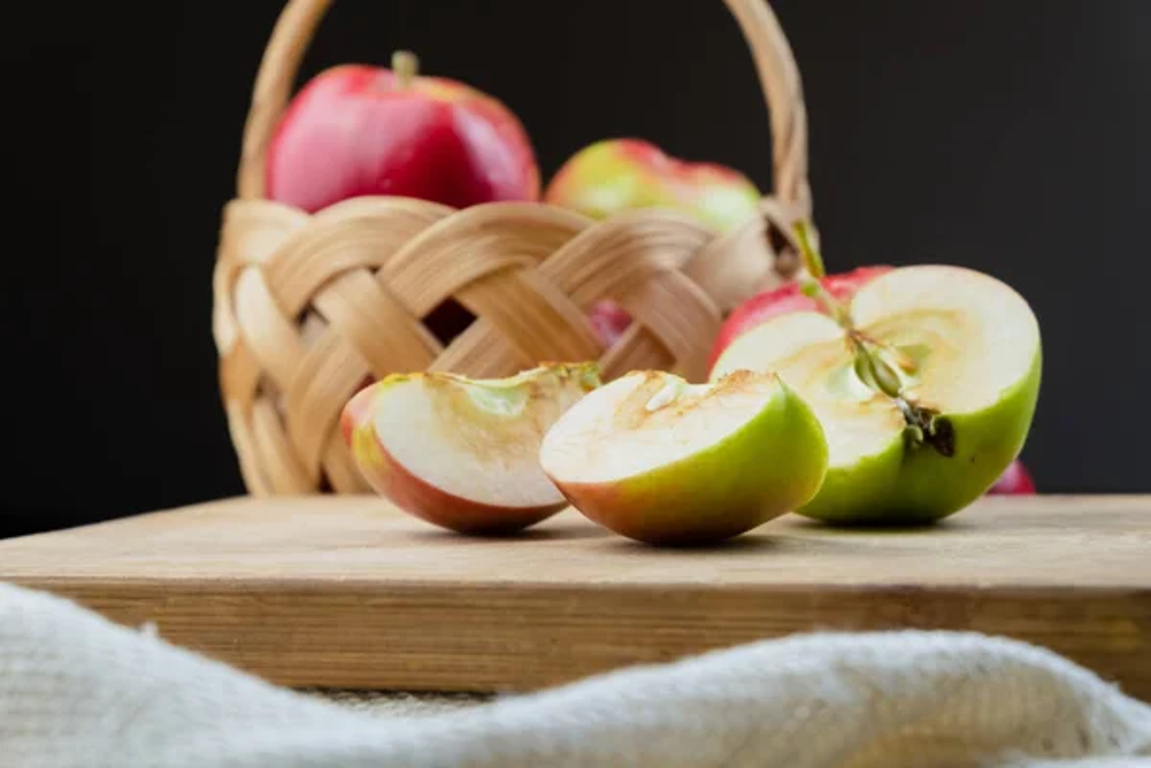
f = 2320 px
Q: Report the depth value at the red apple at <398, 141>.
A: 63 cm
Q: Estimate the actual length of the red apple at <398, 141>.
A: 7 cm
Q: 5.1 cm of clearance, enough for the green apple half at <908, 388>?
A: no
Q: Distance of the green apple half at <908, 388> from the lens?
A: 51 cm
